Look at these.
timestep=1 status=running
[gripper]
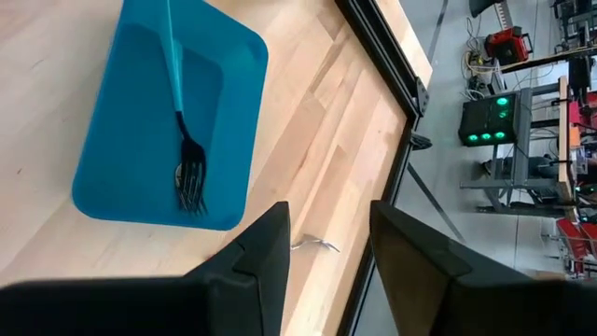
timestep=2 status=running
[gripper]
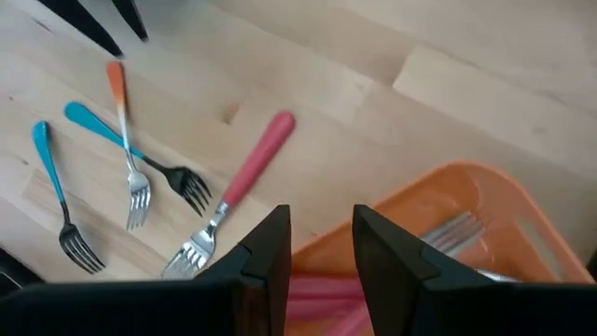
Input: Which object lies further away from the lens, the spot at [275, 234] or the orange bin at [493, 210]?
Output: The orange bin at [493, 210]
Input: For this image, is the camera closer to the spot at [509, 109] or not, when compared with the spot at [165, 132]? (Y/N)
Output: Y
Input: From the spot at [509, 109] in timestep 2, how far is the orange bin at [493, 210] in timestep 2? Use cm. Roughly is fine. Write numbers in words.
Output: Nine centimetres
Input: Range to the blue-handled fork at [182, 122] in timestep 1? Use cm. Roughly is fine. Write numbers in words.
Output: Twenty-six centimetres
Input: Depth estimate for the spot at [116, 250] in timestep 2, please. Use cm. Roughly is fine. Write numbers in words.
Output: Thirty centimetres
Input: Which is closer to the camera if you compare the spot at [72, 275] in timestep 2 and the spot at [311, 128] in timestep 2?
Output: The spot at [311, 128] in timestep 2
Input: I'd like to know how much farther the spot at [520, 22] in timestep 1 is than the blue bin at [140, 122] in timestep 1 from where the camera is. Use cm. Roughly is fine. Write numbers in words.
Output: Three hundred eighty-two centimetres
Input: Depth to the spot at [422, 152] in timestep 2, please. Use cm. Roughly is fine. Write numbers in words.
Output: Twenty-five centimetres
